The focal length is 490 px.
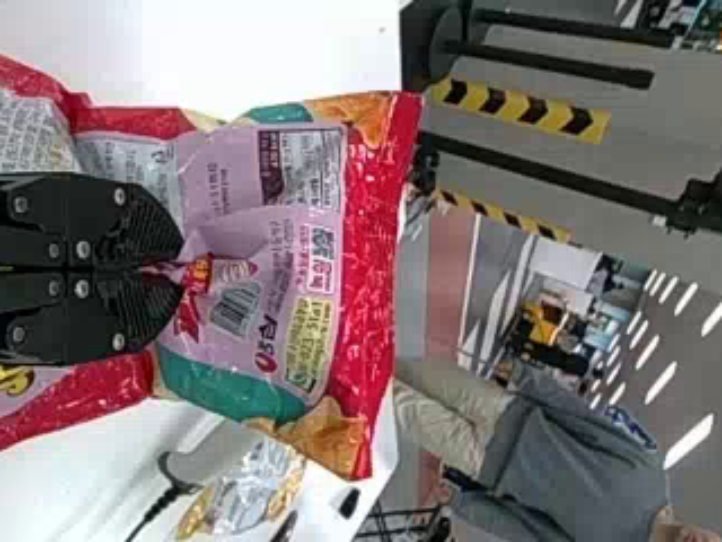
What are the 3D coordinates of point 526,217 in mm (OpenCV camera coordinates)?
(870, -281, 2635)

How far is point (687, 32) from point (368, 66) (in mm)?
10341

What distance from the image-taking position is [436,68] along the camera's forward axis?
90.36 inches

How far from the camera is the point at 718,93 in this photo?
2.229 meters

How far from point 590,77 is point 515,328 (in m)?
8.248

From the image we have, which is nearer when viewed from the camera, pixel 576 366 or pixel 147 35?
pixel 147 35

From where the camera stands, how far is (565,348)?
10.878m

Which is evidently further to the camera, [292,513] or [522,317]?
[522,317]

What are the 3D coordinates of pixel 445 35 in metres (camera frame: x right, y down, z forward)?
(0.379, -1.071, 2.229)

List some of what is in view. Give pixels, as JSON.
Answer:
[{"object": "red bag", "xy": [366, 281]}]

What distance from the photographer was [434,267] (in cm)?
365.6

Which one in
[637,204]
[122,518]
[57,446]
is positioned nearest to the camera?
[57,446]

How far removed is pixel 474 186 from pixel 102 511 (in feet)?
8.241

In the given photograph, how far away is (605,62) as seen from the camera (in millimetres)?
2567

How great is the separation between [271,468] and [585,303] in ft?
33.030

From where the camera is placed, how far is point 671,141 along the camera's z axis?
2067 mm

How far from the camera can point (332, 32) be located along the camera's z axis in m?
0.415

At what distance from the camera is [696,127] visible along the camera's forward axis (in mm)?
2110
